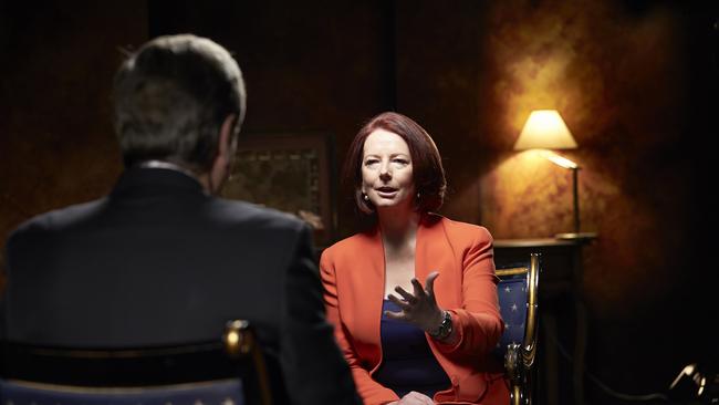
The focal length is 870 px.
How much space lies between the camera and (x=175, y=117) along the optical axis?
1.39 meters

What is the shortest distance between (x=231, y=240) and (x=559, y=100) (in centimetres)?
456

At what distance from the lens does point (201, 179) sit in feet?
4.80

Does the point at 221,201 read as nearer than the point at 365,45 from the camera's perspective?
Yes

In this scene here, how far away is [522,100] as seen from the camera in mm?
5586

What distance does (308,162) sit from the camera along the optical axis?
217 inches

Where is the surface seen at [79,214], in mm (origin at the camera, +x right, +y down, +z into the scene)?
(-457, 19, 1419)

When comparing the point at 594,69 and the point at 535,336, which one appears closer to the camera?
the point at 535,336

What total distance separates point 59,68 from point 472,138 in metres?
2.51

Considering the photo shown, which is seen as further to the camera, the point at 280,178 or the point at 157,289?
the point at 280,178

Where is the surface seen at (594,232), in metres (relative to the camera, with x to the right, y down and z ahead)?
(1.51, 0.20, 5.60)

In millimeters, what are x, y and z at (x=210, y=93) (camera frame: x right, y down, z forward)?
(-241, -176, 1406)

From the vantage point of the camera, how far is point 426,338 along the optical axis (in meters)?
2.54

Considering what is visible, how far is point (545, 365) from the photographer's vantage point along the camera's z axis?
17.5 feet

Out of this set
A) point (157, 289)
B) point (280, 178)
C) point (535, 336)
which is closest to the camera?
point (157, 289)

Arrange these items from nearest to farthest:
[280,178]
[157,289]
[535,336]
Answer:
[157,289] < [535,336] < [280,178]

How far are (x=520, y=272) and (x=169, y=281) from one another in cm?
175

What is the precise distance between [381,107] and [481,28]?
823mm

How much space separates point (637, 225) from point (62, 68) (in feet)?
12.0

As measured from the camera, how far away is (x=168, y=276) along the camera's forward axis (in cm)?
132

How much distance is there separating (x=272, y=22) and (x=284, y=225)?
14.6ft

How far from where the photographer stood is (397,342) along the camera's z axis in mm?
2557

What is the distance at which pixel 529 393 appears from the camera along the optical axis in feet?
8.63
